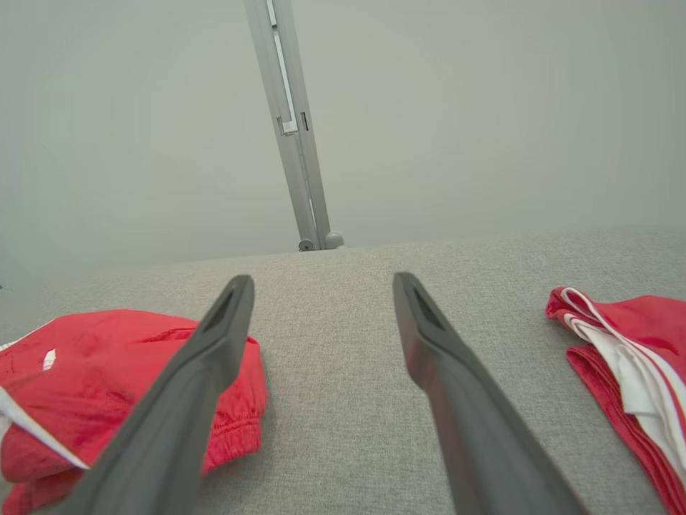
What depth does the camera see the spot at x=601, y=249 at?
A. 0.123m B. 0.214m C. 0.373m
C
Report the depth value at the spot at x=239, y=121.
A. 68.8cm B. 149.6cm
A
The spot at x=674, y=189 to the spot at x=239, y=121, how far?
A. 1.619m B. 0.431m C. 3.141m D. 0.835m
D
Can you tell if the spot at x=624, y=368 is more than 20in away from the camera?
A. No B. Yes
A
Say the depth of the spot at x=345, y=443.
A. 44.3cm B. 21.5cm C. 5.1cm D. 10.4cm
B
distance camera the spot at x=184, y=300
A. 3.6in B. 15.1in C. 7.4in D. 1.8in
B
